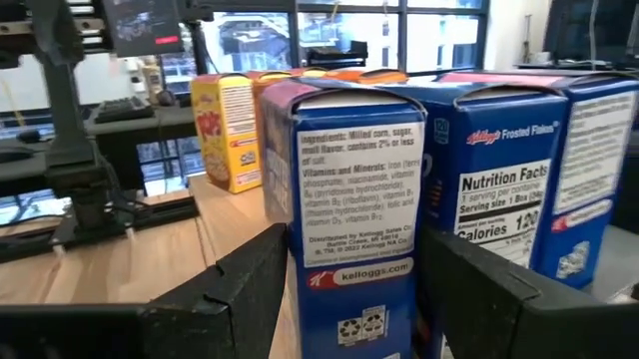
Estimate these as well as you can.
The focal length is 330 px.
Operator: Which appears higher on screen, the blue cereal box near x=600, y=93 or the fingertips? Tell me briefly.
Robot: The blue cereal box near x=600, y=93 is higher in the image.
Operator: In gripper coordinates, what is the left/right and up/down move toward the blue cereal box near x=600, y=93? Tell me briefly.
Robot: Go 3.2 inches right and 1.8 inches up.
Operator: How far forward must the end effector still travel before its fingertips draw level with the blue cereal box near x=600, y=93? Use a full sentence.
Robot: The remaining forward travel before the fingers are even with the blue cereal box near x=600, y=93 is 0.6 inches.
